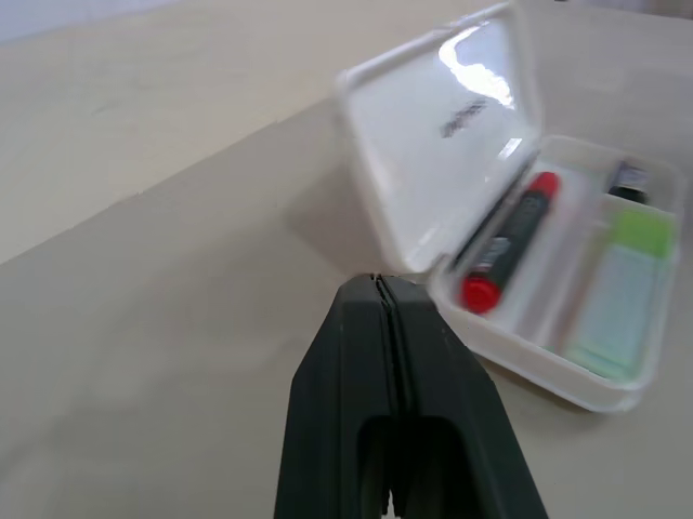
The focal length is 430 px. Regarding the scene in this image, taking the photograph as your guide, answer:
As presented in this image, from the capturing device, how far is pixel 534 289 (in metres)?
0.199

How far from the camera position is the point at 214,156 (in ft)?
0.992

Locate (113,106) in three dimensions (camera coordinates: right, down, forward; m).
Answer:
(-0.203, -0.137, 0.371)

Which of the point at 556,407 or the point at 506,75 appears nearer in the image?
the point at 556,407

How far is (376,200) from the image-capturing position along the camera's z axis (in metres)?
0.173

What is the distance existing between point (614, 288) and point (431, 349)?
0.170 m

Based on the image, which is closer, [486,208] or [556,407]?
[556,407]

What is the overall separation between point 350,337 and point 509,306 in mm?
142

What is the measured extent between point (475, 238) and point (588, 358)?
2.91 inches

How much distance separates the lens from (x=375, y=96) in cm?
17.2

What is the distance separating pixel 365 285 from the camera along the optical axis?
0.274 feet

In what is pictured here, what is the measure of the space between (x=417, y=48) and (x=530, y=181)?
0.117 meters

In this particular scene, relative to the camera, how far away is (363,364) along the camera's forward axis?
63 mm

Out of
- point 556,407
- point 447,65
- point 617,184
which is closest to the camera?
point 556,407

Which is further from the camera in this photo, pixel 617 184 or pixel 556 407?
pixel 617 184

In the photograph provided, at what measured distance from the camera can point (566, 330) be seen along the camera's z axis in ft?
0.590

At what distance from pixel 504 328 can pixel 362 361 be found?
0.133 m

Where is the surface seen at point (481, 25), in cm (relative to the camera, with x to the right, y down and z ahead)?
(7.5, -13.2, 23.4)

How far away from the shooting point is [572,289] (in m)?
0.199

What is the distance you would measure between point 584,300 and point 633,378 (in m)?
0.045

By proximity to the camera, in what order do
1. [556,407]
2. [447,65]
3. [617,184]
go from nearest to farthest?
[556,407] < [447,65] < [617,184]

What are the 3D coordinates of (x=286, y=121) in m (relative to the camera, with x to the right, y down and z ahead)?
(-0.047, -0.113, 0.343)

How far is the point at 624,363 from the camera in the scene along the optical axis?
0.160 m
